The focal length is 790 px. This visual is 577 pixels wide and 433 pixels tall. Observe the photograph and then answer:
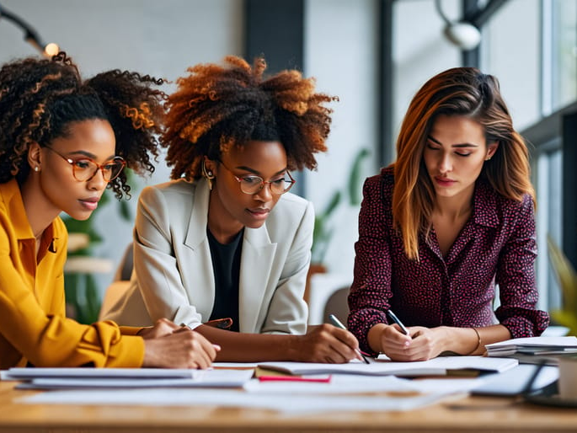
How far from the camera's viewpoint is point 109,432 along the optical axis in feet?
2.86

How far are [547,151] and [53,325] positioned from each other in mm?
3302

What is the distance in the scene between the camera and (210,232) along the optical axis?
2.05m

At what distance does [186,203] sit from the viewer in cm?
201

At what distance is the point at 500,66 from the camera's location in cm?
472

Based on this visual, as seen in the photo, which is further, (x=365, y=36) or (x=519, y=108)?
(x=365, y=36)

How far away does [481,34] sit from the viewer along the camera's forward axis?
499 cm

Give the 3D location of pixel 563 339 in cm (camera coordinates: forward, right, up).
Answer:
(172, 59, -27)

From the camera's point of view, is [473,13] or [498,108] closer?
[498,108]

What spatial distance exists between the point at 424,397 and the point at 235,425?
282mm

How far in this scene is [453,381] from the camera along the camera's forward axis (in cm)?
119

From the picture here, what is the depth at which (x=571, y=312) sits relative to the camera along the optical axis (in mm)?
1014

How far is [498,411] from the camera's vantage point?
3.16 ft

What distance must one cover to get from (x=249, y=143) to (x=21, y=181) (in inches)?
21.8

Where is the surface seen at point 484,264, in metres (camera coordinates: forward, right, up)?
(1.95, 0.48, -0.12)

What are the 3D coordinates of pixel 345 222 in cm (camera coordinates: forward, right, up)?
(577, 42, -5)

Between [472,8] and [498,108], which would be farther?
[472,8]

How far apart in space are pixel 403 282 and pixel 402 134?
37cm

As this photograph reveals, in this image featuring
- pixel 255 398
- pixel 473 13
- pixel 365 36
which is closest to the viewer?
pixel 255 398

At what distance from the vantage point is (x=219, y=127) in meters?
1.97

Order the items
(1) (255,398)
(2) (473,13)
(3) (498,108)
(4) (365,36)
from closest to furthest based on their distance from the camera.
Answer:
(1) (255,398) → (3) (498,108) → (2) (473,13) → (4) (365,36)

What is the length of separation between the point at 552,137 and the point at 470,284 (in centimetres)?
209

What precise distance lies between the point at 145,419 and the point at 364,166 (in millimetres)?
5050
